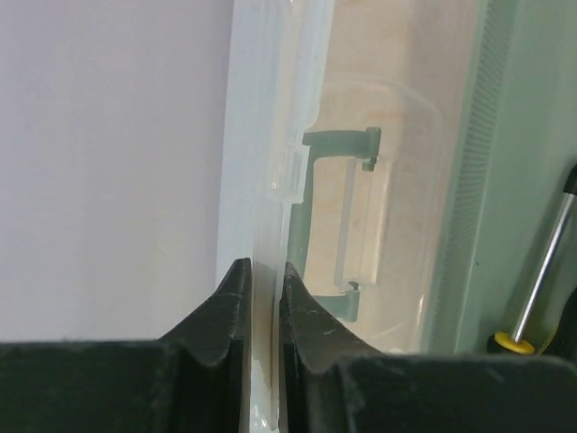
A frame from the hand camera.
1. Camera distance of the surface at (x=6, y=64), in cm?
Somewhere near 33.9 cm.
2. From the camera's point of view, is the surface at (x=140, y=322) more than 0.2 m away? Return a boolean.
True
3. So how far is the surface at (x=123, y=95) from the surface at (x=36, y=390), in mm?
Close to 436 mm.
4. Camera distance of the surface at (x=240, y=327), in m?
0.087 m or so.
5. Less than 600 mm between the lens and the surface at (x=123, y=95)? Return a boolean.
True
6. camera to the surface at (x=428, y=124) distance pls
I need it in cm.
Roughly 27.3 cm from the viewpoint.
